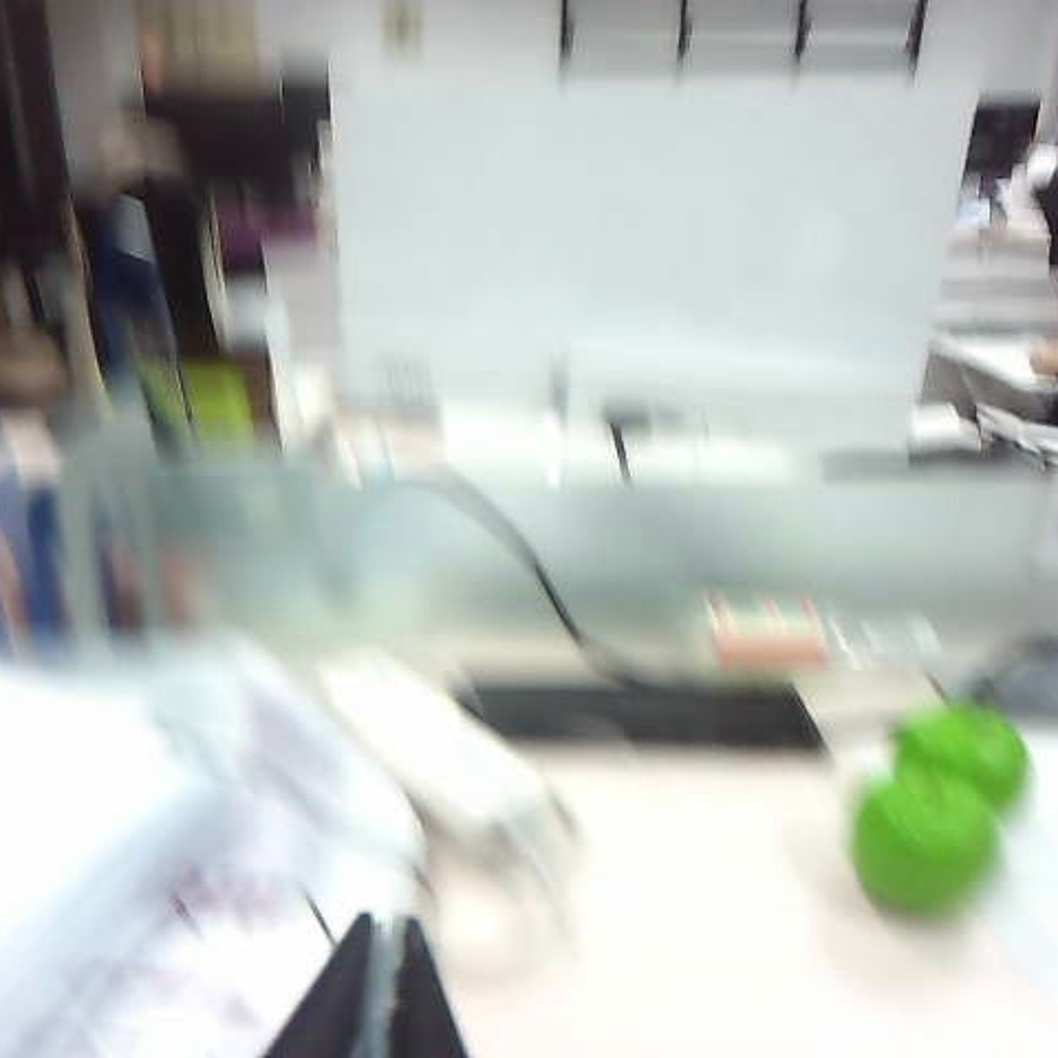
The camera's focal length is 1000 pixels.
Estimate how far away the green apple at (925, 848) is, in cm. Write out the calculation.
Real size ≈ 7.5 cm
Edges: (925, 772), (925, 913)
Apparent size = 913 - 772 = 141 px
Distance from the camera = focal length * real size / apparent size = 1000 * 7.5 / 141 = 53.2 cm
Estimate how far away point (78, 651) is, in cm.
65.3
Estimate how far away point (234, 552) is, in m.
0.800
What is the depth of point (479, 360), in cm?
95.1
